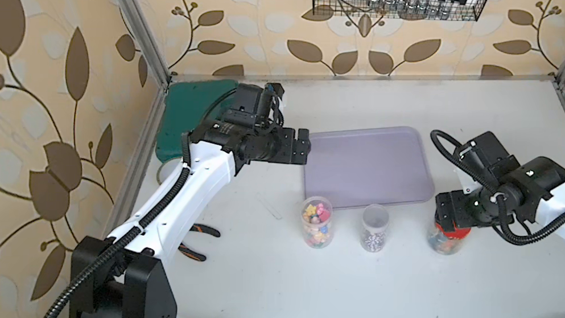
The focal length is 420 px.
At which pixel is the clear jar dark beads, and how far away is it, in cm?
(374, 221), 86.5 cm
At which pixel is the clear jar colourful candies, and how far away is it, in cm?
(317, 211), 86.7 cm
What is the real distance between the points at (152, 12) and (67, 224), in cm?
55.3
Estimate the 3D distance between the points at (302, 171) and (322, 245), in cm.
19.3
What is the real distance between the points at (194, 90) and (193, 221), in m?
0.678
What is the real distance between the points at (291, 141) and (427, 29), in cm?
57.4
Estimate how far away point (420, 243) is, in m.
0.912
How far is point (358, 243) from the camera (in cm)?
91.0
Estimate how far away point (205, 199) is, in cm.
53.7
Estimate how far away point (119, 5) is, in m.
1.044
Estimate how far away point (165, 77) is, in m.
1.251
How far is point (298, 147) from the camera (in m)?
0.772
